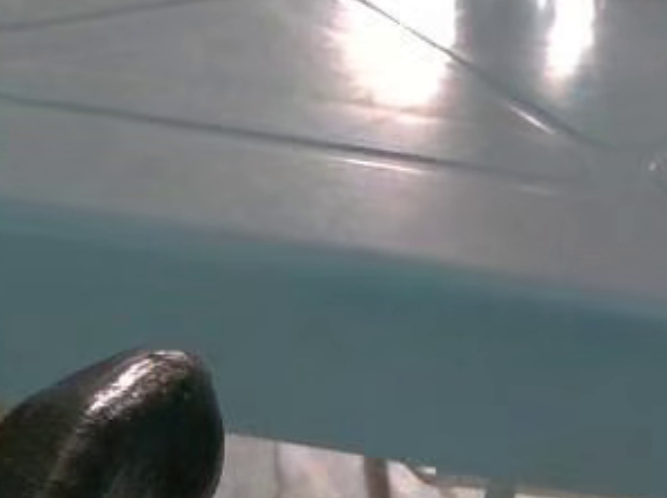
Input: which of the spot at (625, 281) and the spot at (654, 59) does the camera see from farther away
Output: the spot at (654, 59)
Input: Could you estimate how far the spot at (421, 256) is from the camera?
Output: 14.2cm
Input: Depth reading at the spot at (623, 393)?
Output: 13.8cm
